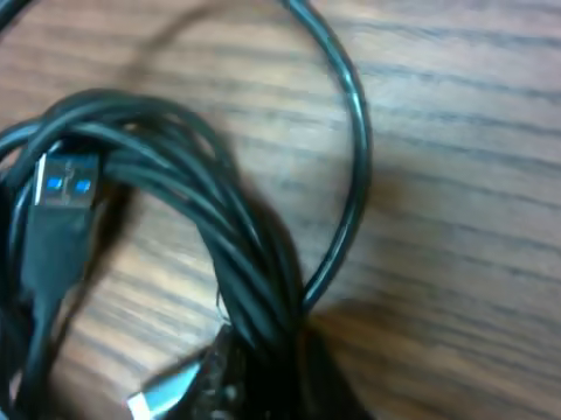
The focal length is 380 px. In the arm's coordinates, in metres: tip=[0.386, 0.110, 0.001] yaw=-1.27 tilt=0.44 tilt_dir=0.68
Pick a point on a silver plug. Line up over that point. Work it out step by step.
Silver plug: at (165, 400)
Spot straight below the gripper: (285, 346)
Gap right in the picture ≈ -0.037 m
Gap up in the picture ≈ -0.022 m
Picture right, in the arm's axes = (cos(yaw), sin(yaw)) = (cos(-1.27), sin(-1.27)) = (0.296, -0.955)
Picture up, in the arm's axes = (-sin(yaw), cos(yaw)) = (0.955, 0.296)
Move = gap right * picture right + gap up * picture up = -0.037 * (0.296, -0.955) + (-0.022) * (0.955, 0.296) = (-0.032, 0.029) m
Target = tip + move = (0.386, 0.110) + (-0.032, 0.029) = (0.354, 0.139) m
Length of the move = sqrt((-0.032)^2 + 0.029^2) = 0.043 m
Lined up to begin with (within 0.02 m)? 0.043 >= 0.02, so no
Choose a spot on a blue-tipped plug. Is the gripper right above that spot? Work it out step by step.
Blue-tipped plug: at (63, 191)
Spot straight below the gripper: (285, 346)
Gap right in the picture ≈ -0.058 m
Gap up in the picture ≈ 0.039 m
Picture right, in the arm's axes = (cos(yaw), sin(yaw)) = (cos(-1.27), sin(-1.27)) = (0.296, -0.955)
Picture up, in the arm's axes = (-sin(yaw), cos(yaw)) = (0.955, 0.296)
Move = gap right * picture right + gap up * picture up = -0.058 * (0.296, -0.955) + 0.039 * (0.955, 0.296) = (0.020, 0.067) m
Target = tip + move = (0.386, 0.110) + (0.020, 0.067) = (0.406, 0.177) m
Length of the move = sqrt(0.020^2 + 0.067^2) = 0.070 m
Lined up (within 0.02 m)? 0.070 >= 0.02, so no
